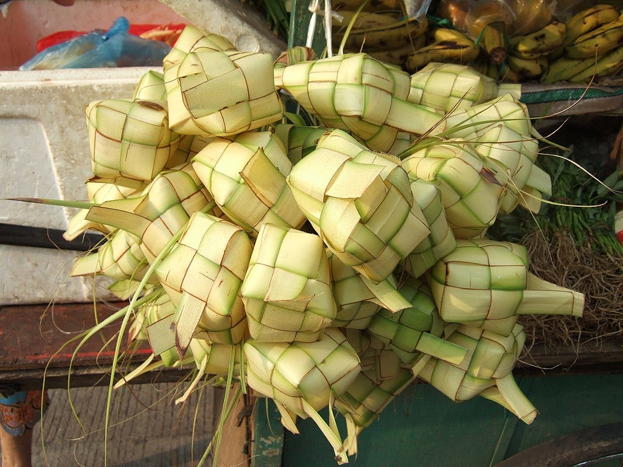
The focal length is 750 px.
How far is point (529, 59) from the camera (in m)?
1.095
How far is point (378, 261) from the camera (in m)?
0.681
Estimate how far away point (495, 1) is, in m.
1.102
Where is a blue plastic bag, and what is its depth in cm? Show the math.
Pixel: (101, 51)
Endpoints: (19, 67), (170, 46)
Size in pixels = sqrt((170 - 19)^2 + (67 - 46)^2) = 152 px
Physical size ≈ 24.0 cm
Depth = focal length * physical size / size in pixels = 750 * 24.0 / 152 = 118.4 cm
